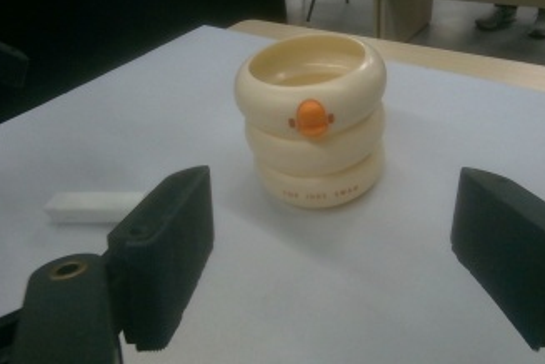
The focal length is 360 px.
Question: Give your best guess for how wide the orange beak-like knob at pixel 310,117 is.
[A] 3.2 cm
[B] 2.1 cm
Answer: [B]

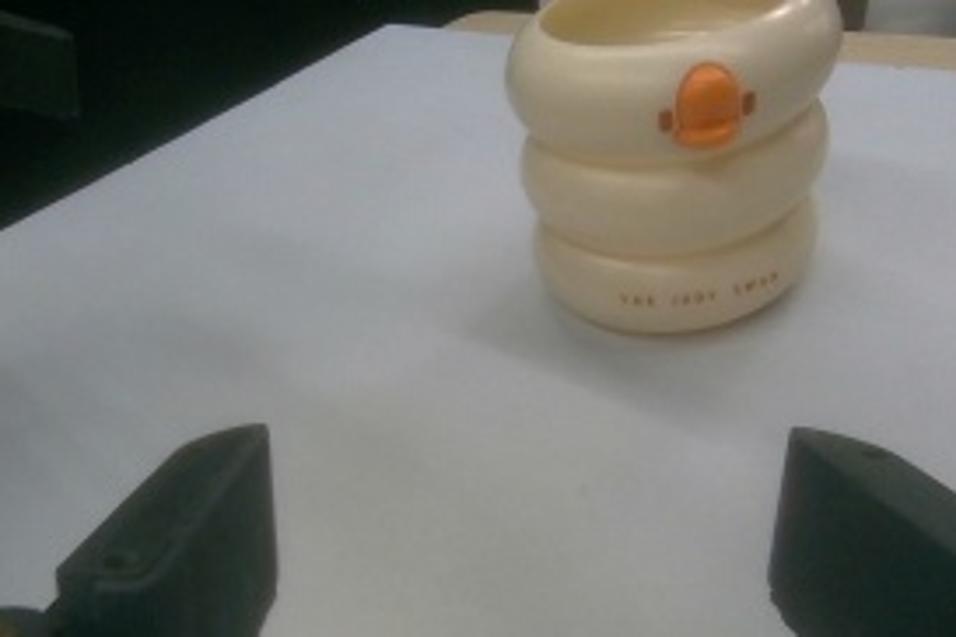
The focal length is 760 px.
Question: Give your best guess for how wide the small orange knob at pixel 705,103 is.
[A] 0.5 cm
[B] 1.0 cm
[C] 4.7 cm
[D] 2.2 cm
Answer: [D]

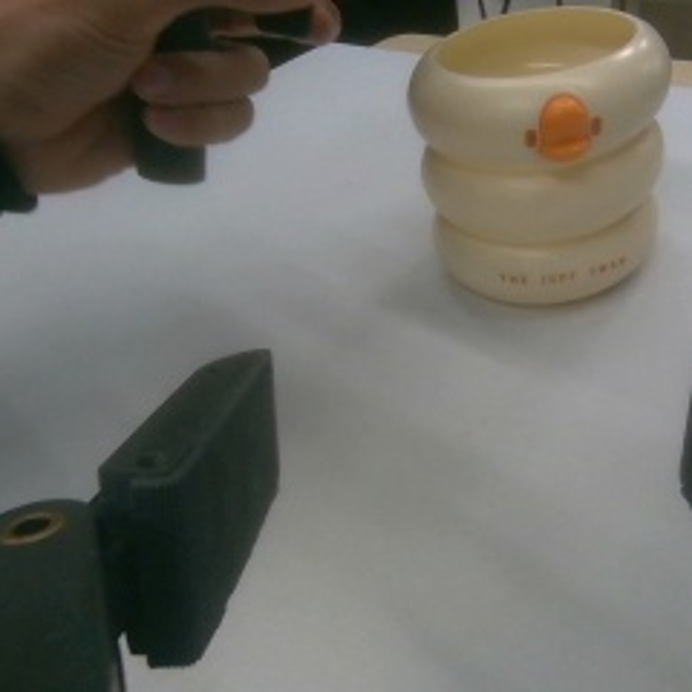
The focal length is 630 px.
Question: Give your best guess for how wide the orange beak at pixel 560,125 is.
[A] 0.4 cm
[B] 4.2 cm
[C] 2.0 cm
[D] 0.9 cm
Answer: [C]

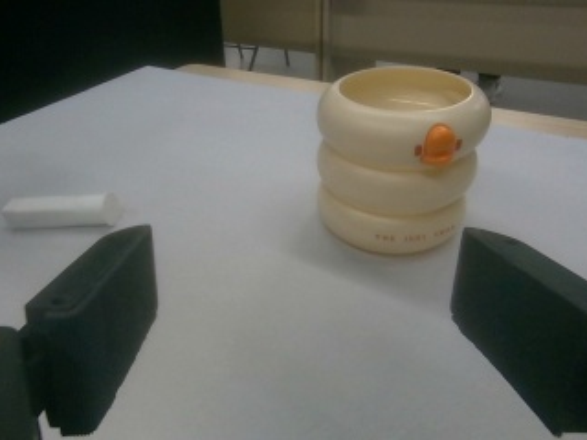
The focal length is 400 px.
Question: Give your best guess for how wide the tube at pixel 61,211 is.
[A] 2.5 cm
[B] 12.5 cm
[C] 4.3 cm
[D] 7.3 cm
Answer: [A]

